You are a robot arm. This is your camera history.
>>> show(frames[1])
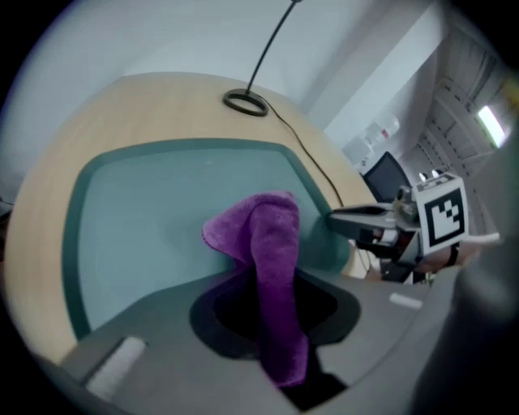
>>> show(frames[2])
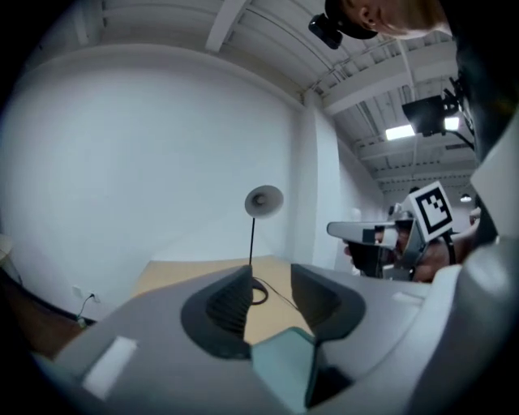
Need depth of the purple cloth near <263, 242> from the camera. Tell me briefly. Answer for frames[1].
About 9.5cm.

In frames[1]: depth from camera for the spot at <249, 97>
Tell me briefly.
Depth: 32.5cm.

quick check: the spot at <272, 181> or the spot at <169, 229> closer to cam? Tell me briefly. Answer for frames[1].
Should be the spot at <169, 229>.

